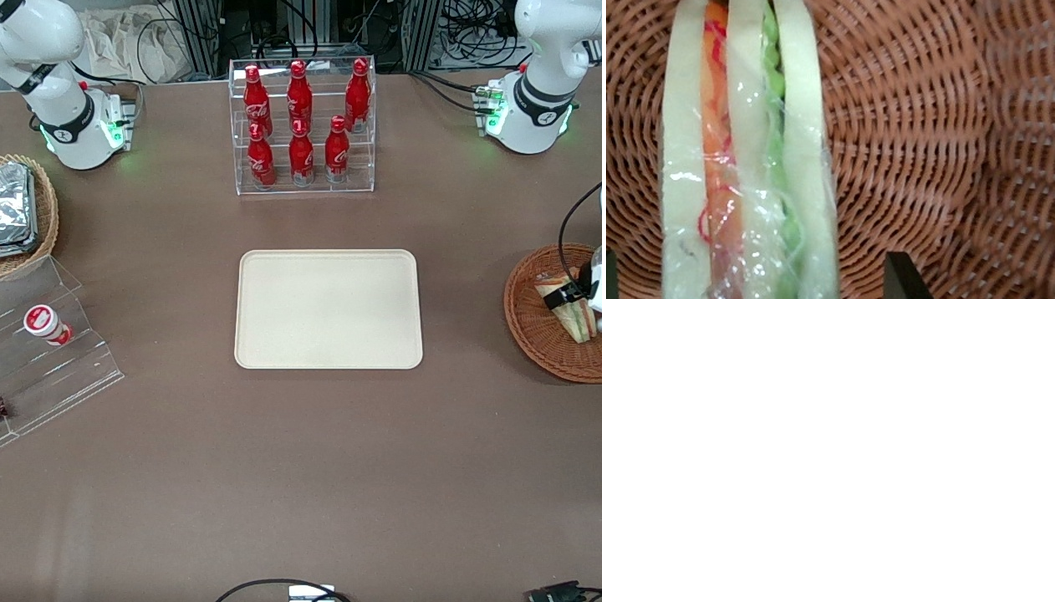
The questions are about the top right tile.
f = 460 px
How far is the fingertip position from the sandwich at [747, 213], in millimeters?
39 mm
